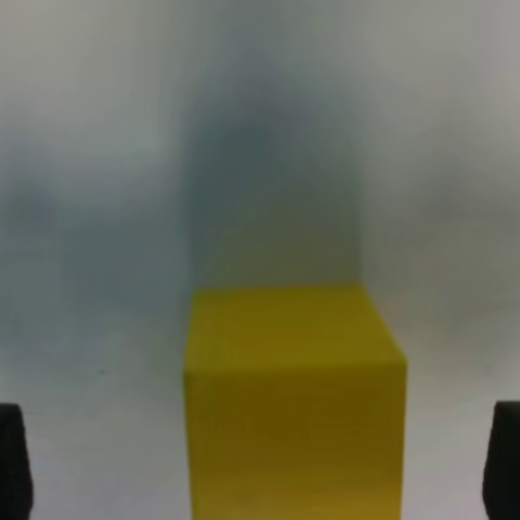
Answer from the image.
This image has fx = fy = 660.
What's the distance from my viewpoint to the yellow cube near [296, 402] (millimeters)?
115 mm
What's the image-vertical offset of the yellow cube near [296, 402] from the gripper's line in the wrist camera (millimeters)?
up 9 mm
From the jaws, how far left or right is the yellow cube near [296, 402] (millimeters)?
right 5 mm
